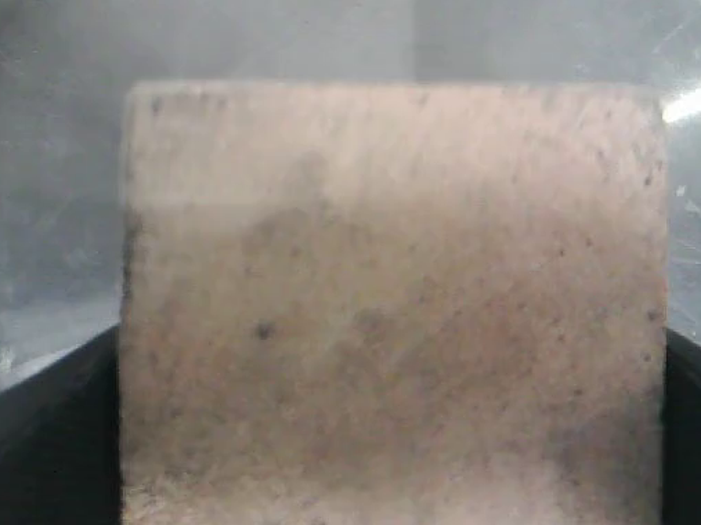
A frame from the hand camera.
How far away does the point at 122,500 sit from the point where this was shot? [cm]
Its depth is about 7.9cm.
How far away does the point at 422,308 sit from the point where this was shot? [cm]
Its depth is about 9.1cm.
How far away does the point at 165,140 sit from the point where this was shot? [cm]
Its depth is about 9.0cm.
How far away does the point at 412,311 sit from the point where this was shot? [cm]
Its depth is about 9.1cm.
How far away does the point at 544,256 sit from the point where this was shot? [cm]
Its depth is about 9.1cm.
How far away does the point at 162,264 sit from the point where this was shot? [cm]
Its depth is about 9.0cm.
